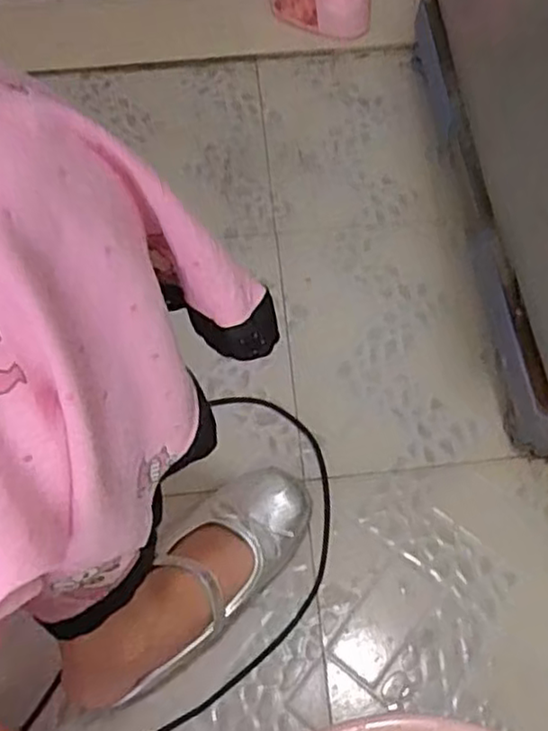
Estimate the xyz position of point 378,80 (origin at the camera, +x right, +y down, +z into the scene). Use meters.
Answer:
(0.142, -0.384, 0.920)

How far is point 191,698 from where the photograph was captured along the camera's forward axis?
0.563 metres

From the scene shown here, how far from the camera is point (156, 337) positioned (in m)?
0.308

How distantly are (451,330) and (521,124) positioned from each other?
22.1cm

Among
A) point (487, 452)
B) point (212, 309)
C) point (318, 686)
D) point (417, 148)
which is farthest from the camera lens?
point (417, 148)

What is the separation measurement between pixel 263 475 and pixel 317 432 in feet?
0.268

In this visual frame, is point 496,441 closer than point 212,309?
No

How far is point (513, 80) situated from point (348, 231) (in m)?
0.232

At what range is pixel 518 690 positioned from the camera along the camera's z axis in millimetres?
556

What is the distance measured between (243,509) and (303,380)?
16.2 cm

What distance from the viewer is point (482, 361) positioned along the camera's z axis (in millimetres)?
691

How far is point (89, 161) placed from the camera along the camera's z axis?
0.837 ft

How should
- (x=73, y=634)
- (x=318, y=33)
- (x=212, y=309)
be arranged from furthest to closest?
(x=318, y=33)
(x=73, y=634)
(x=212, y=309)

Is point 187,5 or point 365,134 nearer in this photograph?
point 365,134

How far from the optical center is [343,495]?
64.4cm

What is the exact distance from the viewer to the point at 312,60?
919mm

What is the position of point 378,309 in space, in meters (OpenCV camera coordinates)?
(0.113, -0.060, 0.731)

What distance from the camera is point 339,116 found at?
0.865 metres

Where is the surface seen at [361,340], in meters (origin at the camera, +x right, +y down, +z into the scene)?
(0.092, -0.026, 0.713)

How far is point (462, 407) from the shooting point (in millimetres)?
669

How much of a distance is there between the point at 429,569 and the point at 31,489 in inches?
16.92

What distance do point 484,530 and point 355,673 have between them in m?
0.171

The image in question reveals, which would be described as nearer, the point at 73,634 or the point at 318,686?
the point at 73,634
